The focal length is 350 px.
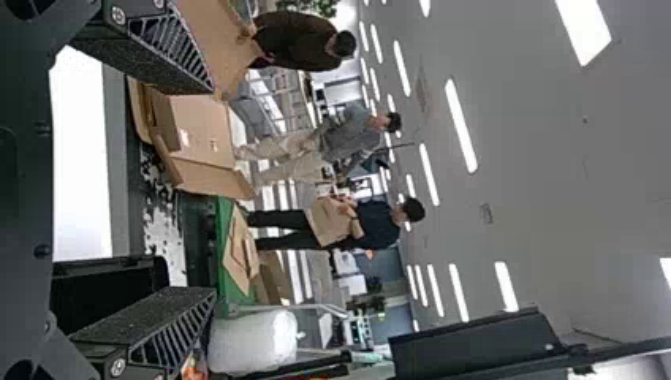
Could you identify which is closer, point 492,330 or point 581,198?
point 492,330

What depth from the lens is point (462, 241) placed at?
5.321 meters

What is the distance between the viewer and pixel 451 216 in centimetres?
564.8

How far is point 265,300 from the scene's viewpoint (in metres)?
2.979

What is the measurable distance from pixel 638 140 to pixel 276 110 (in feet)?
15.340

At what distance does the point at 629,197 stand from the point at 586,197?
1.194ft

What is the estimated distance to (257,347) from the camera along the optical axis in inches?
83.96

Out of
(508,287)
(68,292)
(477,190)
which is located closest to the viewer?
(68,292)

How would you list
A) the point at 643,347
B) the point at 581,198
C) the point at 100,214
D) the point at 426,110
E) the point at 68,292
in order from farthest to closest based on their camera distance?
the point at 426,110 → the point at 581,198 → the point at 643,347 → the point at 100,214 → the point at 68,292

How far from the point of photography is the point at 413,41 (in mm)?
5749

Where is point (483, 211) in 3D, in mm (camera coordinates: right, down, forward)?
(1759, 282, 4235)

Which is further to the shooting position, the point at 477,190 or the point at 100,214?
the point at 477,190

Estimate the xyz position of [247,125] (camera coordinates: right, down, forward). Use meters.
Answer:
(-1.213, -0.816, 4.474)

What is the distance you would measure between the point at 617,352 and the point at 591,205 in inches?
49.59

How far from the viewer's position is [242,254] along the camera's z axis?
269.8 centimetres

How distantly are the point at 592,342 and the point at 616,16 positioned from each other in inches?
85.24

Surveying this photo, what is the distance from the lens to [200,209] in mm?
2546

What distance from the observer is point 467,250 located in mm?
5178

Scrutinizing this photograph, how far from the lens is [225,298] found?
7.420 ft

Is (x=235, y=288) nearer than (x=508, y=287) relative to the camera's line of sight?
Yes

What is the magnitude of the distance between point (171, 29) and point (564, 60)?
281.4 cm

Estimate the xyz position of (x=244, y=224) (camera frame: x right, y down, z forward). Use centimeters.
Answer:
(-81.1, 29.9, 289.2)

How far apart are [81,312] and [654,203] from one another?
8.053ft
